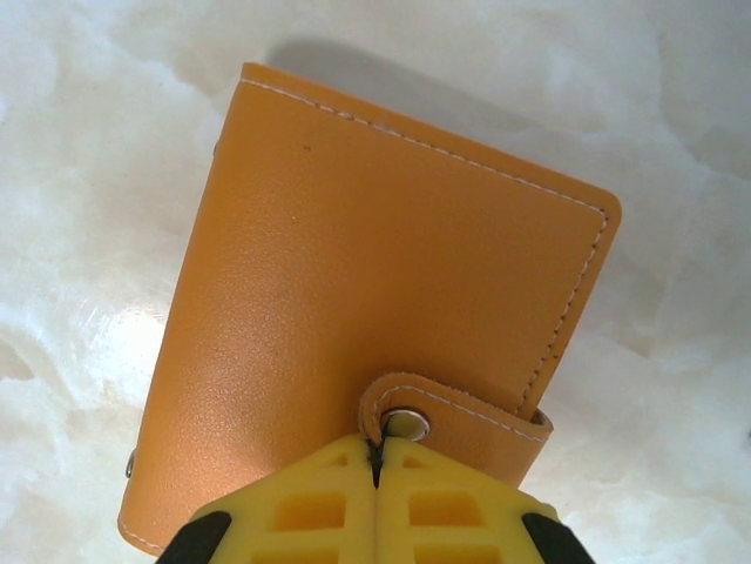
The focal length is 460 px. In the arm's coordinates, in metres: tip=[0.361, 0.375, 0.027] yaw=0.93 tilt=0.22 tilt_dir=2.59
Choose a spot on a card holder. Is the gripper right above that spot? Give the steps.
Card holder: at (376, 259)
Spot straight below the gripper: (379, 418)
Error right in the image ≈ 0.000 m
Error up in the image ≈ 0.042 m
Image right, in the arm's axes = (cos(yaw), sin(yaw)) = (cos(0.93), sin(0.93)) = (0.598, 0.802)
Image up, in the arm's axes = (-sin(yaw), cos(yaw)) = (-0.802, 0.598)
Move = error right * image right + error up * image up = 0.000 * (0.598, 0.802) + 0.042 * (-0.802, 0.598) = (-0.034, 0.025) m
Target = tip + move = (0.361, 0.375) + (-0.034, 0.025) = (0.327, 0.400) m
Length of the move = sqrt((-0.034)^2 + 0.025^2) = 0.042 m
Lined up (within 0.02 m)? 0.042 >= 0.02, so no
